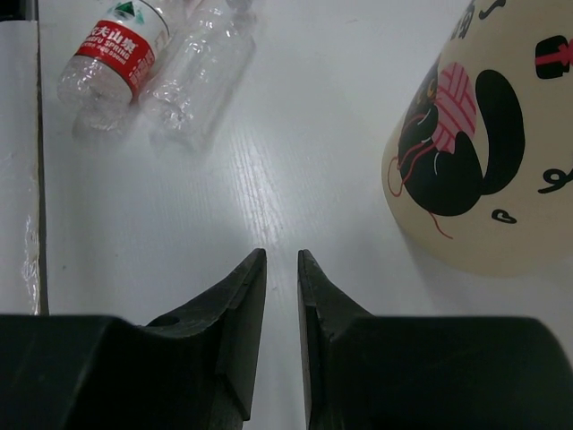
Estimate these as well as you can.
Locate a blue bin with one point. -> I don't see the blue bin anywhere in the frame.
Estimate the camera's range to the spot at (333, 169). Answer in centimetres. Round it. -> about 37 cm
